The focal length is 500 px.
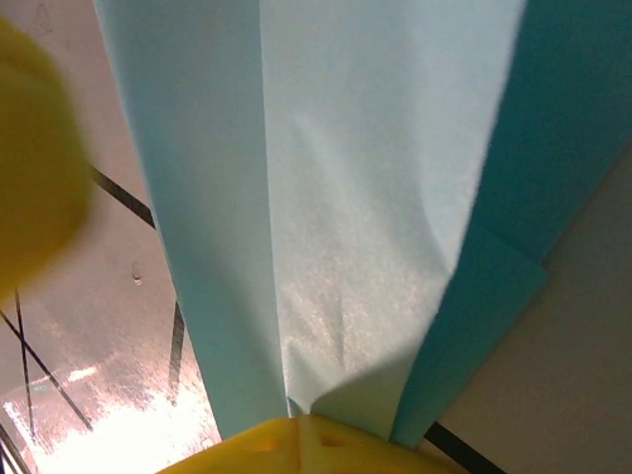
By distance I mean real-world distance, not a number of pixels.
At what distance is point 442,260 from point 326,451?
34mm

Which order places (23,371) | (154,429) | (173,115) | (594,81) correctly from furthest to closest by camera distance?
(23,371) > (154,429) > (173,115) > (594,81)

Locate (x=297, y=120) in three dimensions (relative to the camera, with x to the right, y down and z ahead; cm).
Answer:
(-0.3, -1.7, 7.5)

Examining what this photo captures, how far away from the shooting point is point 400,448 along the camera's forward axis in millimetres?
75

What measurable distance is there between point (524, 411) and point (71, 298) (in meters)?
0.136

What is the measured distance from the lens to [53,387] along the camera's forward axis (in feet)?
0.612

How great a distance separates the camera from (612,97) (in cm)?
5.0

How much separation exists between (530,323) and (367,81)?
0.036m

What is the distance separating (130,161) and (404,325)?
0.072m

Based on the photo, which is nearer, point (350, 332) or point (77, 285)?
point (350, 332)

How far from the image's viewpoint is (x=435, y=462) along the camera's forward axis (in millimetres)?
71

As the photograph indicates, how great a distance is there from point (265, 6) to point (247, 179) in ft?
0.088

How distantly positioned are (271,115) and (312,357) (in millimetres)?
40

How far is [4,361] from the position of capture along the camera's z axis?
22.7 centimetres

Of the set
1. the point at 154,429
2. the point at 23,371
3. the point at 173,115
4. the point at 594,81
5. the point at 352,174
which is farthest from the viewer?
the point at 23,371

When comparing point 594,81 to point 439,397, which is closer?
point 594,81

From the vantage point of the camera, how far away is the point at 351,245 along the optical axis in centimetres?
7.4

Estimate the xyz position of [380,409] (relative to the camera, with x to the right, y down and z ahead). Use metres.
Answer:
(0.010, 0.027, 0.078)

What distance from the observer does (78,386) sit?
16.7 cm

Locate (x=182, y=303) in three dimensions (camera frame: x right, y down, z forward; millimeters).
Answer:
(-29, 14, 107)

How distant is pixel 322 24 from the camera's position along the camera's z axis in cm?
6.7

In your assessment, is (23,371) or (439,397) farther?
(23,371)

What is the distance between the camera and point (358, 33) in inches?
2.53
